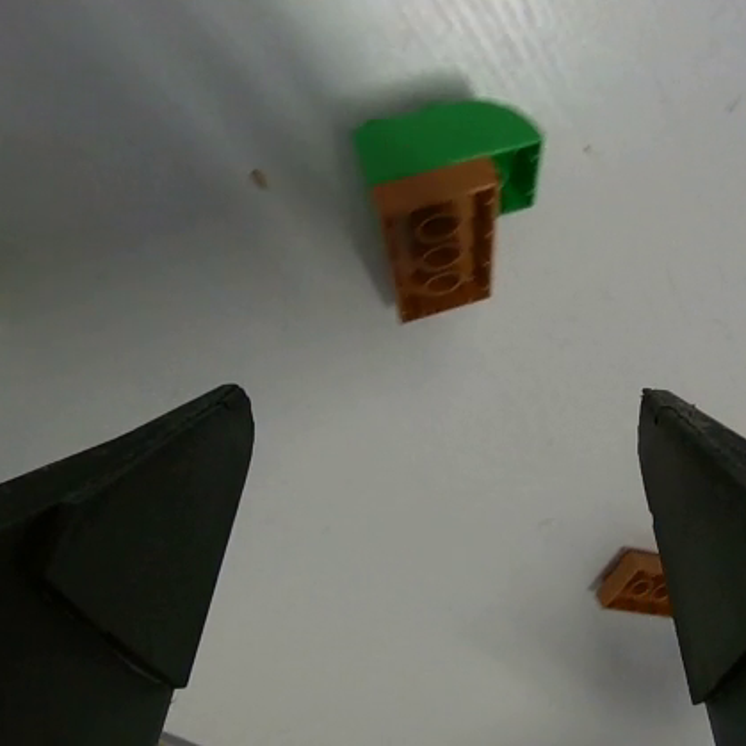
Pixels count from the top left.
How far are the tips of the gripper jaws from the brown rectangular plastic brick at 632,586 in cm?

~24.1 centimetres

find the forward offset of the orange-brown two-by-three brick at 438,212 from the fingertips along the approach axis
I need it in cm.

~5.4 centimetres

